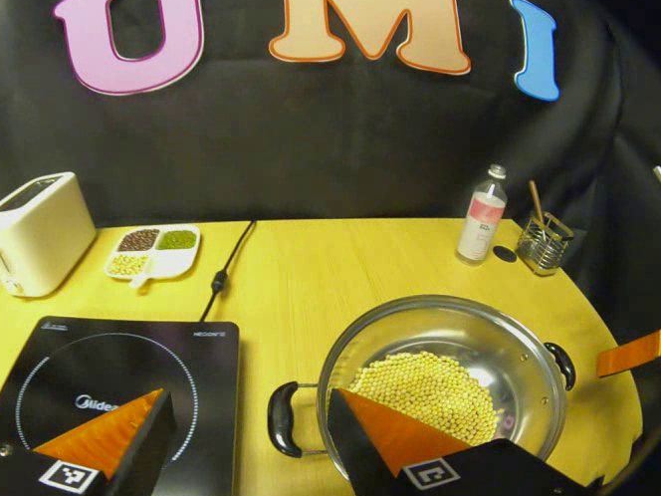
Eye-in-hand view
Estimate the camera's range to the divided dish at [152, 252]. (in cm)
Roughly 44.8 cm.
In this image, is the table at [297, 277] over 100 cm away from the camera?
No.
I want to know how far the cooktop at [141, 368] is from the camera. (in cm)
Roughly 23.4 cm.
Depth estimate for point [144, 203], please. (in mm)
Roughly 509 mm.
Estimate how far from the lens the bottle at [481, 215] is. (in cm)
Roughly 47.5 cm.
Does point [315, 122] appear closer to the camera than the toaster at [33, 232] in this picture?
No.
